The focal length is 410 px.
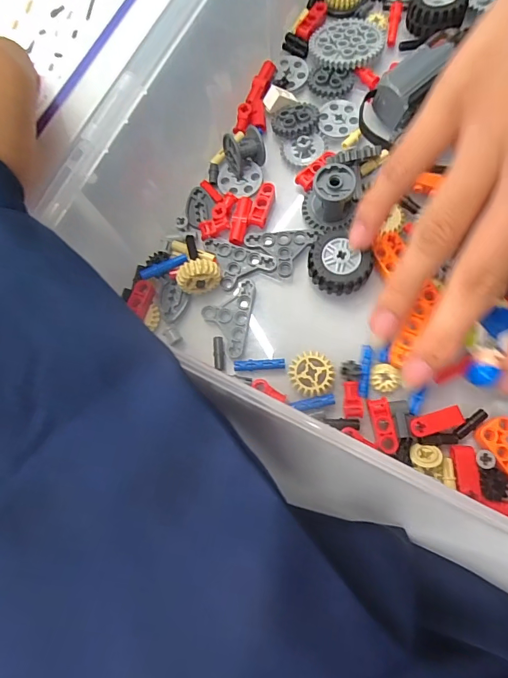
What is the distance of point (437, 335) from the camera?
15.7 centimetres

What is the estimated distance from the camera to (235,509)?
0.10 meters

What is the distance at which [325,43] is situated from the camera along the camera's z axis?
0.23 m

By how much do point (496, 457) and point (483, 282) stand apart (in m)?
0.07

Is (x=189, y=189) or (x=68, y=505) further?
(x=189, y=189)

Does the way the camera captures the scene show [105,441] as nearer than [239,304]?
Yes

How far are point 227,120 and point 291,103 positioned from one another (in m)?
0.04

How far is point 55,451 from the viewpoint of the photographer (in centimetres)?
9.9

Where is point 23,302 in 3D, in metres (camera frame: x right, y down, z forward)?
(-0.055, -0.009, 0.098)

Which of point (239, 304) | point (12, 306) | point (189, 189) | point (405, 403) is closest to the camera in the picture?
point (12, 306)

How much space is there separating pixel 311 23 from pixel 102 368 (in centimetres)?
24.2

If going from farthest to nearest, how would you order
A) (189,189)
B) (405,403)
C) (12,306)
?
(189,189), (405,403), (12,306)

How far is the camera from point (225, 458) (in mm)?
107

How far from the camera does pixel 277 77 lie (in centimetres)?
22.9

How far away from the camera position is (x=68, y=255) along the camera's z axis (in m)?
0.11

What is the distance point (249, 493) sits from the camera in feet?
0.35

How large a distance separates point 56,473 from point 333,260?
140 millimetres

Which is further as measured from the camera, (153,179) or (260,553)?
(153,179)

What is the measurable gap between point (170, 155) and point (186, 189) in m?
0.02

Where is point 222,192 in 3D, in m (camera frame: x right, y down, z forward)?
(-0.016, -0.077, 0.213)

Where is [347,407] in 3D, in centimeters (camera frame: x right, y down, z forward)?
(4.1, 3.0, 17.7)

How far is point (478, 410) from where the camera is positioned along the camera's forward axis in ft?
0.57
